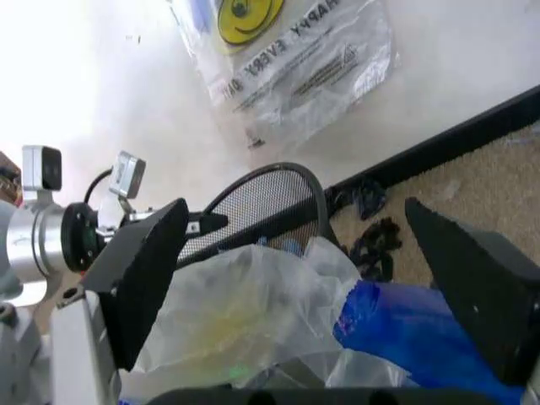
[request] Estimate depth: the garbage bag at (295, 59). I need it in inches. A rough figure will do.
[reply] 16 inches from the camera.
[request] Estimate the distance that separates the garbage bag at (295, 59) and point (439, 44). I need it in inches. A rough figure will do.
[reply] roughly 9 inches
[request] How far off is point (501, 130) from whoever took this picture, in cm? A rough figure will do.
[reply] Somewhere near 47 centimeters.
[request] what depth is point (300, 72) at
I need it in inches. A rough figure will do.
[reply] 17 inches or so.
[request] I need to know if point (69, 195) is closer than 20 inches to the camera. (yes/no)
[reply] no
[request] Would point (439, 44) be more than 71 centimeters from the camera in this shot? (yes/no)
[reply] no
